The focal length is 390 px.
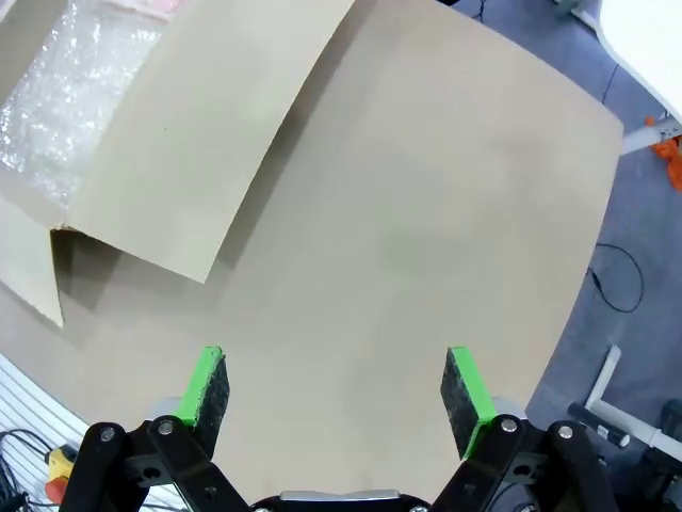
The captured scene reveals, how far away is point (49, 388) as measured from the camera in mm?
345

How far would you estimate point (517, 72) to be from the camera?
1.188 ft

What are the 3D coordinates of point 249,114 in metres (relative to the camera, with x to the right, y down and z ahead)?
(-0.076, -0.122, 0.296)

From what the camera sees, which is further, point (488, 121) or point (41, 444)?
point (41, 444)

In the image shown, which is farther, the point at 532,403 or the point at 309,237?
the point at 532,403

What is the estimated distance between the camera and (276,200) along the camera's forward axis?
0.351 m

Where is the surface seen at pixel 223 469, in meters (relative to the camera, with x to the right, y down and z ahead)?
(-0.126, 0.220, 0.356)

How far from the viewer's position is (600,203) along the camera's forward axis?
369 mm

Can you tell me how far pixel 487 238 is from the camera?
362mm

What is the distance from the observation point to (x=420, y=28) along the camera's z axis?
0.356 metres

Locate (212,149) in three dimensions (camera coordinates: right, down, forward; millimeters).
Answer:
(-104, -91, 289)

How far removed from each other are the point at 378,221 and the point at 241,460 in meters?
0.281

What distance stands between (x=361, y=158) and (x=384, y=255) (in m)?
0.094

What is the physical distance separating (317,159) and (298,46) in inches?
4.23

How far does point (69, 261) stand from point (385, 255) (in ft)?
1.094

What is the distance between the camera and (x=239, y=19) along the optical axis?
0.272 meters

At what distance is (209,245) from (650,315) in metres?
1.794

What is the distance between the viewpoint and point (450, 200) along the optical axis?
0.359 m

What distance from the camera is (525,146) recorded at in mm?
363

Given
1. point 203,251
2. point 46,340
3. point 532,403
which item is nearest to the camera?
point 203,251

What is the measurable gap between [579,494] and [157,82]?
340 millimetres

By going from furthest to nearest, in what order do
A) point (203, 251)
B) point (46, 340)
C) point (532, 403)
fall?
point (532, 403), point (46, 340), point (203, 251)

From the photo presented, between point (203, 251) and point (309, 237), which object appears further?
point (309, 237)
